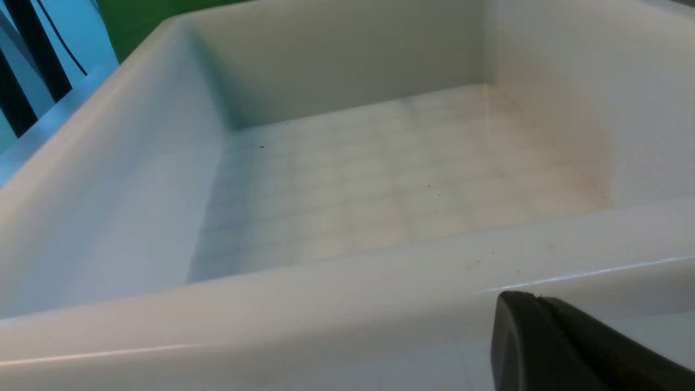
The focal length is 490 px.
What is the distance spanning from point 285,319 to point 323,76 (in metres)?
0.471

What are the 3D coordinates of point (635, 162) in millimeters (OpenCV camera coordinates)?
(198, -27, 341)

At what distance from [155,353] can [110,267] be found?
6.63 inches

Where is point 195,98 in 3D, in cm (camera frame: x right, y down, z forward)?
(-15.9, -10.6, 50.7)

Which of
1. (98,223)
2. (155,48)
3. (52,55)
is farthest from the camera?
(52,55)

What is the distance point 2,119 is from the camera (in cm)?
82.2

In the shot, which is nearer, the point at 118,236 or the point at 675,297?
the point at 675,297

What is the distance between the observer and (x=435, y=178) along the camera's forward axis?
44.3 centimetres

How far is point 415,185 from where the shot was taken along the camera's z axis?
43.9 cm

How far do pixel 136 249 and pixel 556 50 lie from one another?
37.7 cm

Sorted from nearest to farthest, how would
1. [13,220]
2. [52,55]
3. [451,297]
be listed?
[451,297]
[13,220]
[52,55]

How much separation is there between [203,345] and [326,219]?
0.902 ft

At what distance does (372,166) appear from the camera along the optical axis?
478mm

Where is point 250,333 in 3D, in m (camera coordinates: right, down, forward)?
(-0.030, 0.040, 0.148)

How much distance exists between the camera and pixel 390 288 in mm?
152

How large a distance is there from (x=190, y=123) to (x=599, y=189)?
370 millimetres

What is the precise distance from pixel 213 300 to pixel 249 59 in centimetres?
45.2

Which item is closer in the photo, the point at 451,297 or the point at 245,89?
the point at 451,297

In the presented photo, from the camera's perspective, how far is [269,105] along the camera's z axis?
59.6 cm

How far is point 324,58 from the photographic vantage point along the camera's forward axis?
0.571 metres

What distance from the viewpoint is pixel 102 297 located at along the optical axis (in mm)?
280

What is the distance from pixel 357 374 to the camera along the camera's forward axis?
15.5 centimetres

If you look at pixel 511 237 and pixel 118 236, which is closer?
pixel 511 237
